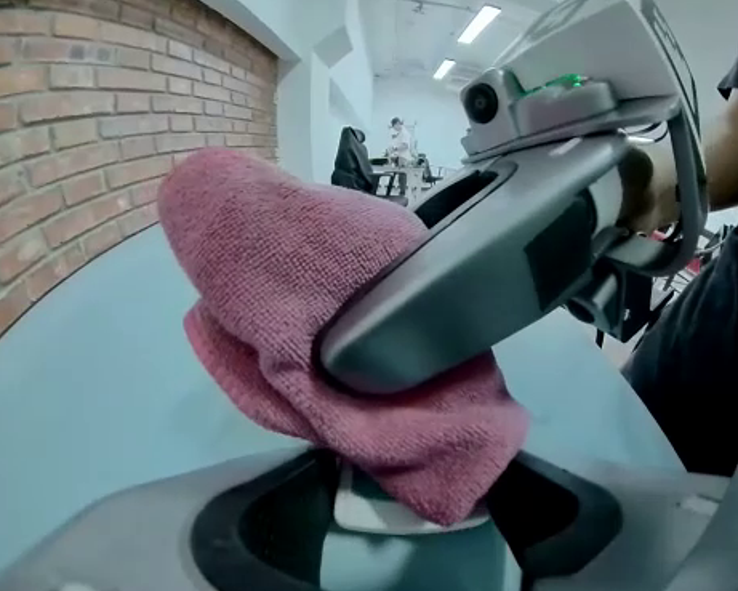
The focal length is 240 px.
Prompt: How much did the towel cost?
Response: I can't tell the towel's price from the photo.

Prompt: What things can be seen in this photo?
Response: A pink cloth, grippers, a pale blue table, a brick wall, a black chair, ceiling lights and a person.

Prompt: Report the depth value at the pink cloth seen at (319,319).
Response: The pink cloth seen at (319,319) has a depth from the camera of 2.8 inches.

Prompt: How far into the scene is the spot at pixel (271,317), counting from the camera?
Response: The spot at pixel (271,317) has a depth from the camera of 2.7 inches.

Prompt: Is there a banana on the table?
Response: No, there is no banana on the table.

